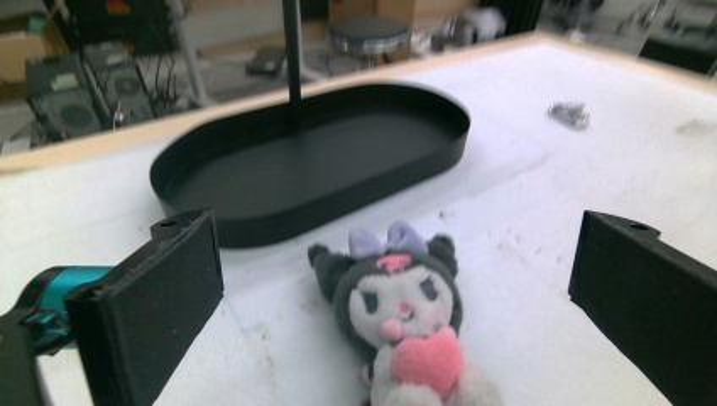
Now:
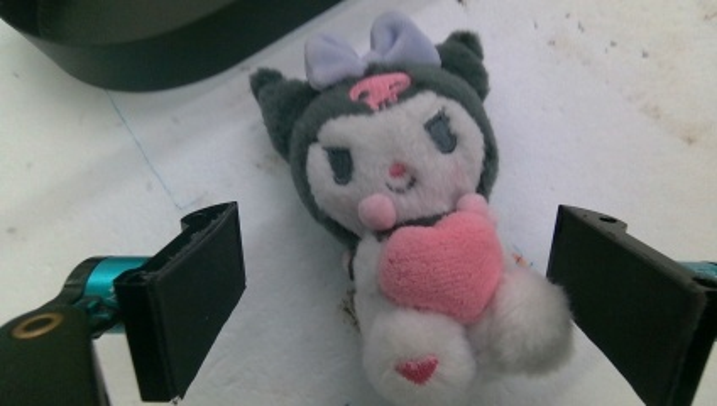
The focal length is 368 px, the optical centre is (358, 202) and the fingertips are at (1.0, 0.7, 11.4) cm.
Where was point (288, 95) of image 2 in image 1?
[335, 261]
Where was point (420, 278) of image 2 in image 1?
[416, 363]
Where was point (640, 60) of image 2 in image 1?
[555, 263]
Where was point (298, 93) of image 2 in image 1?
[342, 261]
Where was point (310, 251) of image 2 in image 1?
[336, 369]
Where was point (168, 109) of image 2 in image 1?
[242, 262]
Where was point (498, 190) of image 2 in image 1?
[463, 332]
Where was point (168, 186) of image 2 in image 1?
[237, 315]
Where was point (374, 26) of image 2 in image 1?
[390, 228]
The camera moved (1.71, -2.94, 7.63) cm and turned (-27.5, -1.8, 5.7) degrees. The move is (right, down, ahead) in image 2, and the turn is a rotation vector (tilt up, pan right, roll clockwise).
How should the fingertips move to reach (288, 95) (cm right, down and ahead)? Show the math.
Same point in image 1: (335, 261)
Lens distortion: small
Corrected for the turn = (335, 261) rotated by (27.5, 1.8, -5.7) degrees = (343, 82)
Parallax in x = 343 - 288 = 55 px
Pixels from centre = 343 - 358 = -15 px
Depth = (focal length · move right - pixels from centre · move ahead) / parallax = (368 · 1.71 - (-15) · 7.63) / 55 = (629.28 - (-114.45)) / 55 = 743.73 / 55 = 13.5 cm
Right of the camera = (x - centre x) · depth / focal length = (288 - 358) · 13.5 / 368 = -2.6 cm
Down from the camera = (y - centre y) · depth / focal length = (95 - 202) · 13.5 / 368 = -3.9 cm
From the fingertips = (right, down, depth) - fingertips = (-2.6, -3.9, 13.5) - (1.0, 0.7, 11.4) = (-3.6, -4.6, 2.1) cm
Between the fingers? no
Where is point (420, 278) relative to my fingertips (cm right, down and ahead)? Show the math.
Same point in image 1: (416, 363)
Lens distortion: small
Corrected for the turn = (416, 363) rotated by (27.5, 1.8, -5.7) degrees = (429, 171)
Parallax in y = 171 - 278 = -107 px
Pixels from centre = 171 - 202 = -31 px
Depth = (focal length · move down - pixels from centre · move ahead) / parallax = (368 · (-2.94) - (-31) · 7.63) / (-107) = (-1081.92 - (-236.53)) / (-107) = -845.39 / (-107) = 7.9 cm
Right of the camera = (x - centre x) · depth / focal length = (420 - 358) · 7.9 / 368 = 1.3 cm
Down from the camera = (y - centre y) · depth / focal length = (278 - 202) · 7.9 / 368 = 1.6 cm
From the fingertips = (right, down, depth) - fingertips = (1.3, 1.6, 7.9) - (1.0, 0.7, 11.4) = (0.3, 0.9, -3.5) cm
Between the fingers? maybe
